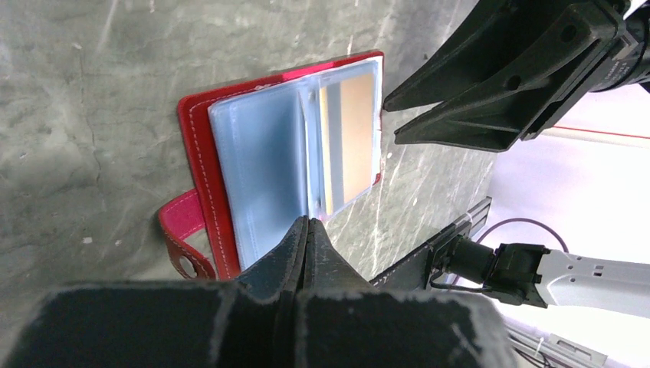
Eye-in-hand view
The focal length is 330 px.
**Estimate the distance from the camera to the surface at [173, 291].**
34 millimeters.

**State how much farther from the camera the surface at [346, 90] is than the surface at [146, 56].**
82 millimeters.

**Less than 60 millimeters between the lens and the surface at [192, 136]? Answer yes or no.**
No.

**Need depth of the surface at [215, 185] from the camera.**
153 millimeters.

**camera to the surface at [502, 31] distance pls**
194 millimeters.

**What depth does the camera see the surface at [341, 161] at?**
218 millimeters.

